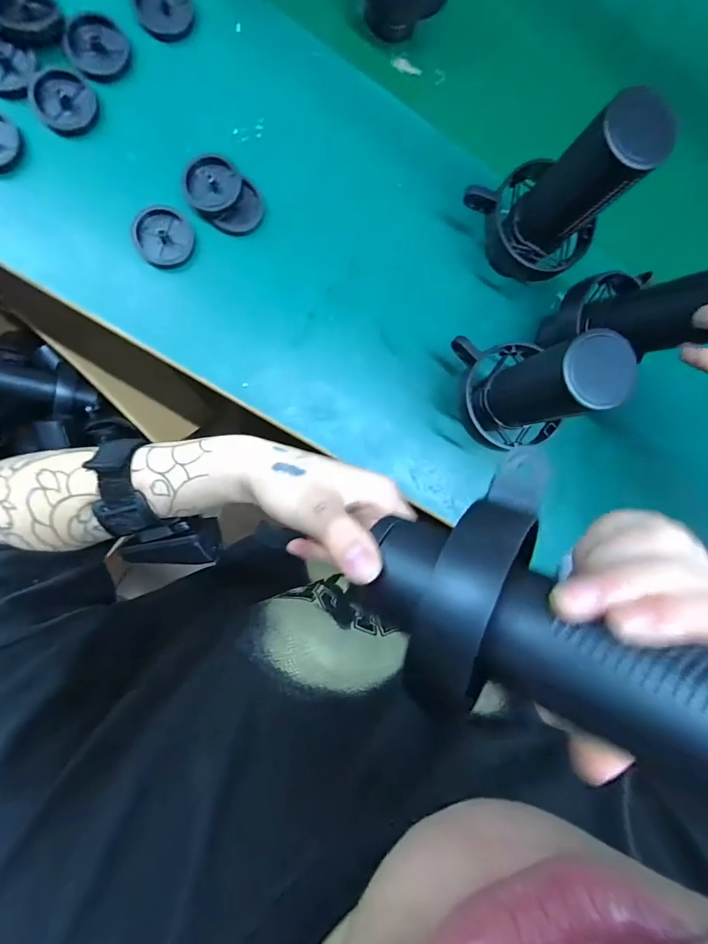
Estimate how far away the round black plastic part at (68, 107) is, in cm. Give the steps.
Opposite edges: (30, 101), (99, 101)
Actual size ≈ 6.1 cm
Apparent size = 99 − 30 = 69 px
Focal length ≈ 420 px
Distance from the camera = focal length × actual size ÷ apparent size = 420 × 6.1 ÷ 69 = 37.1 cm
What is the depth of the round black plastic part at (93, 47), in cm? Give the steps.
Opposite edges: (97, 14), (97, 82)
Actual size ≈ 6.1 cm
Apparent size = 82 − 14 = 68 px
Distance from the camera = focal length × actual size ÷ apparent size = 420 × 6.1 ÷ 68 = 37.7 cm
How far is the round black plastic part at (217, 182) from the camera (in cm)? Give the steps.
Opposite edges: (213, 155), (213, 216)
Actual size ≈ 5.6 cm
Apparent size = 216 − 155 = 61 px
Distance from the camera = focal length × actual size ÷ apparent size = 420 × 5.6 ÷ 61 = 38.6 cm
